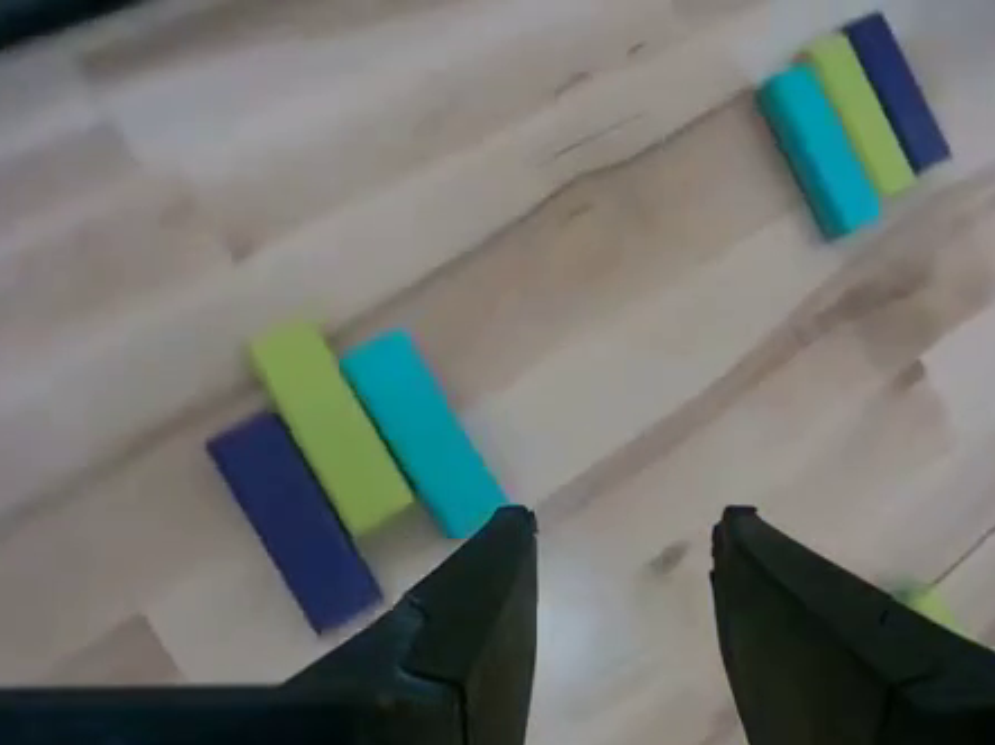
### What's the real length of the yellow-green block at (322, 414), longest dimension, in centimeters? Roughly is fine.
7 cm

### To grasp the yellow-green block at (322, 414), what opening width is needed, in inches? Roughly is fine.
1 in

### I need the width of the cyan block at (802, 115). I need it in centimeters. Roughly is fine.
3 cm

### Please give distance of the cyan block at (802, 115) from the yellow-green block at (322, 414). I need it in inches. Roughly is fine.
9 in

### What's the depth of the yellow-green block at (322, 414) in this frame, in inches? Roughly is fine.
10 in

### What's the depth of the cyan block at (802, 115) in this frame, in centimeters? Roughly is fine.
32 cm

